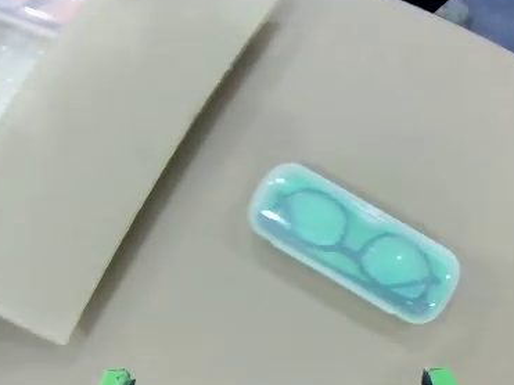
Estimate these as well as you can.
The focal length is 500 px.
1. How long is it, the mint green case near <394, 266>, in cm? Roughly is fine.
Somewhere around 16cm.
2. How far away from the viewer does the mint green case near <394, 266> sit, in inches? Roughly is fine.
Close to 14in.
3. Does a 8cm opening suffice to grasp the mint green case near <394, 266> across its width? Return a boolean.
true
